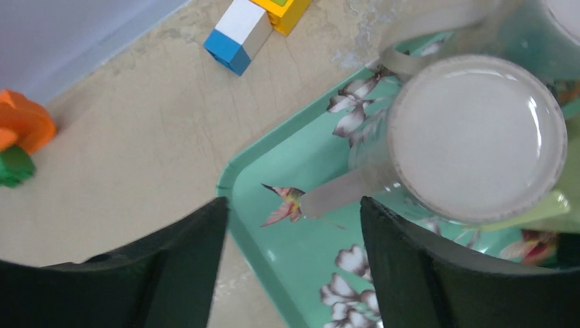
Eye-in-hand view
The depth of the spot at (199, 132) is 29 centimeters.
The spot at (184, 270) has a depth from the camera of 9 centimeters.
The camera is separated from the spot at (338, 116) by 27 centimeters.
